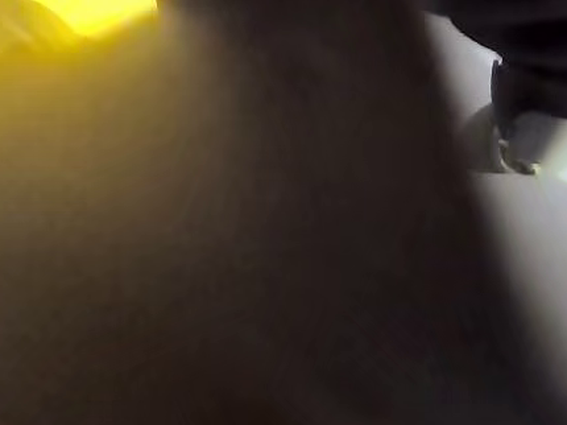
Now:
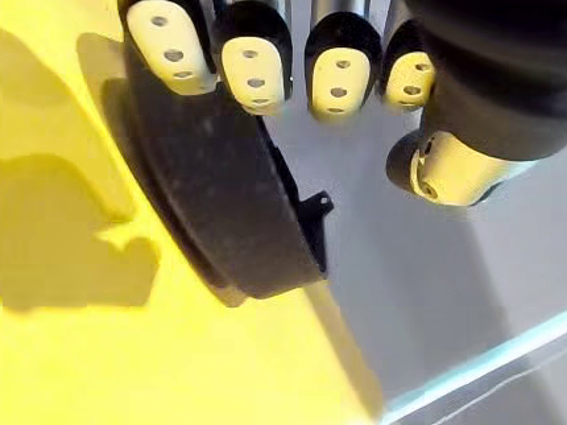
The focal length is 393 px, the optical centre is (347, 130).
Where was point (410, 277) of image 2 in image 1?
out of view
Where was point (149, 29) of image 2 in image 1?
moved
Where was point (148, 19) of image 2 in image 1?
moved
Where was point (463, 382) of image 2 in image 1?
out of view
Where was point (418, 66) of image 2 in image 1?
moved
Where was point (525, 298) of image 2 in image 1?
out of view
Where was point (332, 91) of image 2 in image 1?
moved
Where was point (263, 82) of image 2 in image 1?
moved
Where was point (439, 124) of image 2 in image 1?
on the gripper
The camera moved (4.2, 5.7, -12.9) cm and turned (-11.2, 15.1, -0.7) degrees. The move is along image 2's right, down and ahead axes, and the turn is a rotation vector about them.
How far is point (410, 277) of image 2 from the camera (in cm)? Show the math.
In image 1: out of view, so can't triangulate
Estimated depth ≈ 77.6 cm
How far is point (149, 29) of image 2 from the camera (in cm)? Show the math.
In image 1: it moved, so can't triangulate
Estimated depth ≈ 9.2 cm
